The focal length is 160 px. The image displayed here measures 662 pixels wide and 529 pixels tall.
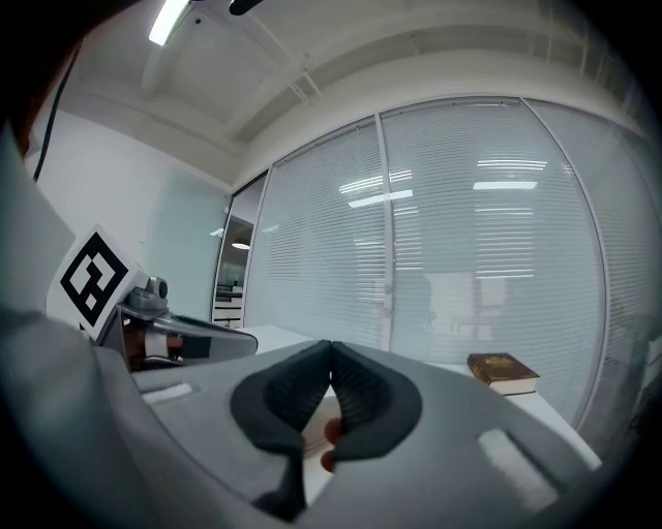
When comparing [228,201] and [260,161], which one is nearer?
[260,161]

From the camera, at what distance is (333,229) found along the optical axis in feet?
2.81

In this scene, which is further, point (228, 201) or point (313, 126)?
point (228, 201)

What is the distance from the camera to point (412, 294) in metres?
0.58

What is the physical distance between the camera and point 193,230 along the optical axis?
4.921ft

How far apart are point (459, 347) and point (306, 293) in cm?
75.7

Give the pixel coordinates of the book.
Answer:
(504, 373)

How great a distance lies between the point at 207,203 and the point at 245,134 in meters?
1.47

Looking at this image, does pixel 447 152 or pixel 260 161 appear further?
pixel 260 161

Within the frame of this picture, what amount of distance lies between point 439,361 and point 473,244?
47.3cm

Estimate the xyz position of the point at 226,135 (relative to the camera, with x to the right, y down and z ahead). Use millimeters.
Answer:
(-1781, -2116, 1867)

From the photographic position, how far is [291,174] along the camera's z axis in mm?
1224

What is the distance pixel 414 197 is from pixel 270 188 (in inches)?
49.28

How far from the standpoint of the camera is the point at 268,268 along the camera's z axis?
42.21 inches

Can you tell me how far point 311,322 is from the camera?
0.79 meters

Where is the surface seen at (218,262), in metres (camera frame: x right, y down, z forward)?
(-1.453, 0.015, 1.733)

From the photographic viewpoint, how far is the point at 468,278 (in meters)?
0.48

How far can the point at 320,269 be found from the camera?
843 millimetres
